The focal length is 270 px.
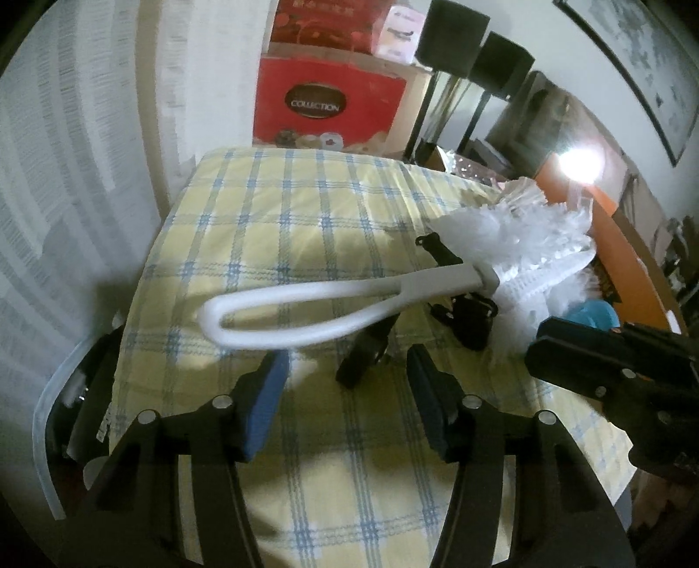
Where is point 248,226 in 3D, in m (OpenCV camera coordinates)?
(-0.065, -0.037, 0.167)

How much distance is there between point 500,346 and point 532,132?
105.5 centimetres

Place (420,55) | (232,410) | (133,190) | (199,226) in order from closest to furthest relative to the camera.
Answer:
(232,410), (199,226), (133,190), (420,55)

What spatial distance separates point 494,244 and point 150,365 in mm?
202

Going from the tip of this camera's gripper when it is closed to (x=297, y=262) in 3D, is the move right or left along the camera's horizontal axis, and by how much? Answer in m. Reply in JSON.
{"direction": "left", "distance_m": 0.029}

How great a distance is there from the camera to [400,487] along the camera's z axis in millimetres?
95

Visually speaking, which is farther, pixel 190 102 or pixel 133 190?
pixel 133 190

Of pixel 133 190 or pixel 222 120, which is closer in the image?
pixel 133 190

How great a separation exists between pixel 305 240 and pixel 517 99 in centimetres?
116.0

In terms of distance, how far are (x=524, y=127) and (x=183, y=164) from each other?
44.47 inches

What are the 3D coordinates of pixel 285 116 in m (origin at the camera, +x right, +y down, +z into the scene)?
(-0.119, -0.314, 0.434)

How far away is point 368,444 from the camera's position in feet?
0.349

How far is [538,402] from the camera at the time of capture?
0.132 m

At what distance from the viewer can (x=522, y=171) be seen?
735 millimetres

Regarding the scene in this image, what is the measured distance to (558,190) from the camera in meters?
0.223

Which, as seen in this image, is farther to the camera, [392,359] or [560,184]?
[560,184]

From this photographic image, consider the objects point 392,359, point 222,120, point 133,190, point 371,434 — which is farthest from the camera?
point 222,120

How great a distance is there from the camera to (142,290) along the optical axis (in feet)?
0.407

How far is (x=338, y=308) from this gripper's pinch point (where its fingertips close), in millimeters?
26

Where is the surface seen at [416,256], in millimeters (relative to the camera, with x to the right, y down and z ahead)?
(48, -18, 184)

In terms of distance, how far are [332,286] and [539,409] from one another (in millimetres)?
156

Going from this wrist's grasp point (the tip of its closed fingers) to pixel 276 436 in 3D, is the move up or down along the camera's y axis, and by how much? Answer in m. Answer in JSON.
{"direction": "down", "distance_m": 0.032}

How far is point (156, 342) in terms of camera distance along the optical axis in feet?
0.359

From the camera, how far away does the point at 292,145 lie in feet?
1.606

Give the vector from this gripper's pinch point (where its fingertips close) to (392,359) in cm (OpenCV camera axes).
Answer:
(2.3, 0.5, 0.4)

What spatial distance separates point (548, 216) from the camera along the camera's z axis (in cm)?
15.5

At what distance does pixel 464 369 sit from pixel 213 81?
1.090ft
